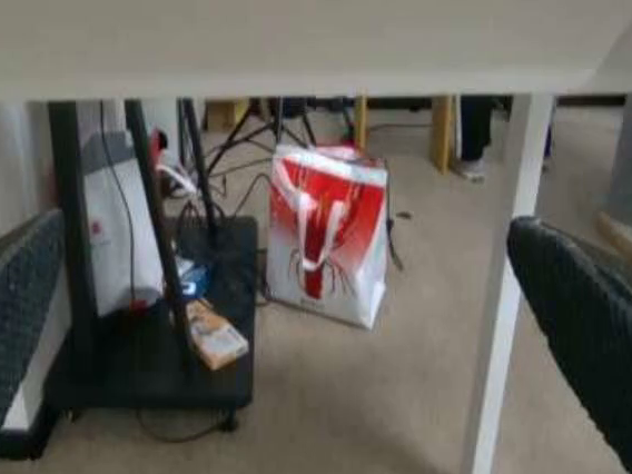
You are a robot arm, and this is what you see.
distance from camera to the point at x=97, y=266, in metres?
It's about 1.100 metres away.

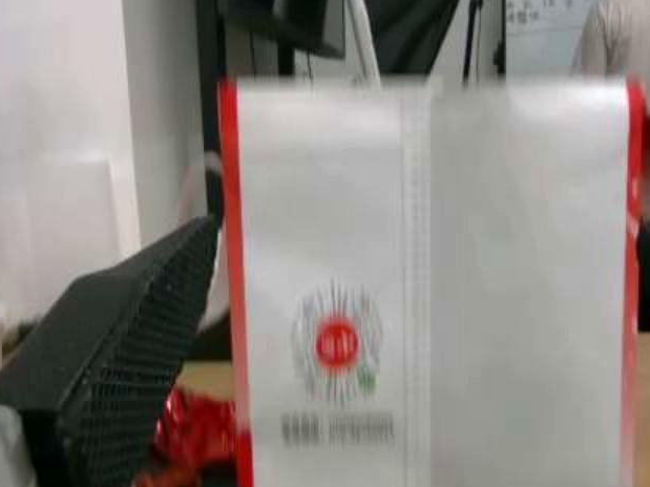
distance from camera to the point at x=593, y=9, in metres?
It's about 1.783 metres away.

